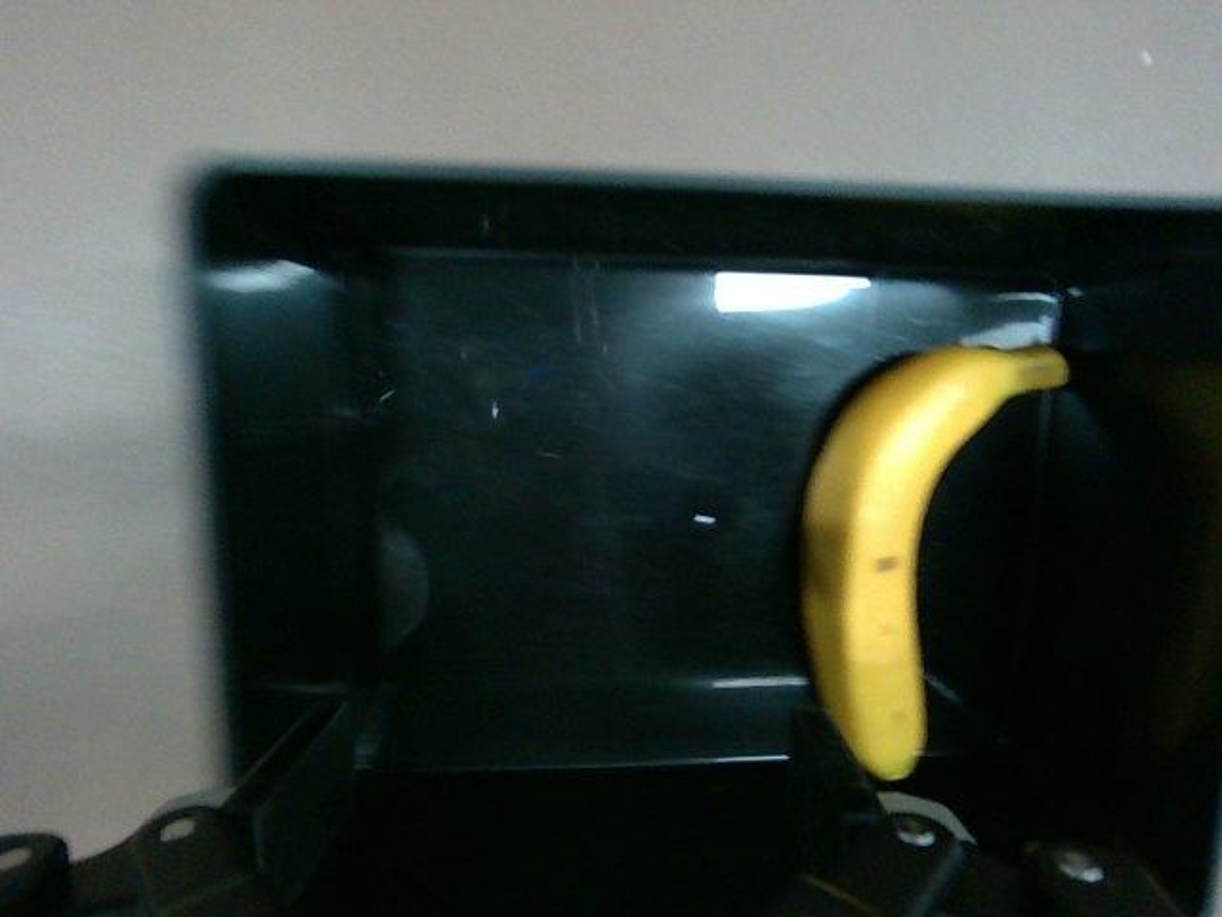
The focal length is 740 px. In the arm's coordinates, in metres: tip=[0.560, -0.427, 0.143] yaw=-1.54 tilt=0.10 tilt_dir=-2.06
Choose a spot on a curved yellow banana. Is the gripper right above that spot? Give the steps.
Curved yellow banana: at (888, 449)
Going straight down, the gripper lands at: (561, 568)
Gap right in the image ≈ 0.123 m
Gap up in the image ≈ 0.049 m
Image right, in the arm's axes = (cos(yaw), sin(yaw)) = (cos(-1.54), sin(-1.54)) = (0.031, -1.000)
Image up, in the arm's axes = (-sin(yaw), cos(yaw)) = (1.000, 0.031)
Move = gap right × image right + gap up × image up = 0.123 × (0.031, -1.000) + 0.049 × (1.000, 0.031) = (0.053, -0.121) m
New position = tip + move = (0.560, -0.427) + (0.053, -0.121) = (0.613, -0.548) m
Distance to move = √(0.053² + (-0.121)²) = 0.132 m
Lined up (within 0.02 m)? 0.132 ≥ 0.02, so no
